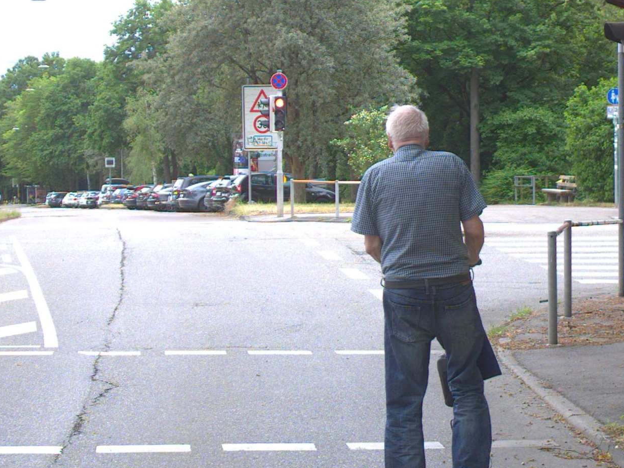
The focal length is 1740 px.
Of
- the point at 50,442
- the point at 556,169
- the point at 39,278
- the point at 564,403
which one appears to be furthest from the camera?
the point at 556,169

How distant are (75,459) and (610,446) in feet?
9.57

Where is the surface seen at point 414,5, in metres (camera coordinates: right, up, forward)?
(3.64, 8.07, 61.46)

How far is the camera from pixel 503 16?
2507 inches

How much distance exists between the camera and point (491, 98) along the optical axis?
205 ft

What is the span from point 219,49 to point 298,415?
139 feet

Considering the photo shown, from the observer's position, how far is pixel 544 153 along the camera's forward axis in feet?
196

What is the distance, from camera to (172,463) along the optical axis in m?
9.20

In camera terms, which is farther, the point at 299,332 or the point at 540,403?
the point at 299,332

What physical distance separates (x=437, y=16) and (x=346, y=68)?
10.6m

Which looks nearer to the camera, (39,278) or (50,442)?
(50,442)

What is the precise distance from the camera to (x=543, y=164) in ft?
196

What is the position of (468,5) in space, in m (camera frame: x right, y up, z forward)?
(5.50, 7.98, 60.74)

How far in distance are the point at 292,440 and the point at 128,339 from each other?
5.63 m

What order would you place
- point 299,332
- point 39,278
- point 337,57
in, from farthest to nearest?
point 337,57, point 39,278, point 299,332

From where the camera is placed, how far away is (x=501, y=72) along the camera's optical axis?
2402 inches

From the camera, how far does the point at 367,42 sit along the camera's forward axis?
170 feet

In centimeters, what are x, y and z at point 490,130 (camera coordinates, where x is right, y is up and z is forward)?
(642, 370, 6242)

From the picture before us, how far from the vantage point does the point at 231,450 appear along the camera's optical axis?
9.63 meters

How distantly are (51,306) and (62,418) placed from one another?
7.86 metres

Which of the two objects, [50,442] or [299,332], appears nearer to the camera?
[50,442]

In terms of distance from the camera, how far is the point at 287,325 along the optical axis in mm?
16653

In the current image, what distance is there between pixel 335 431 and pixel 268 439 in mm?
482
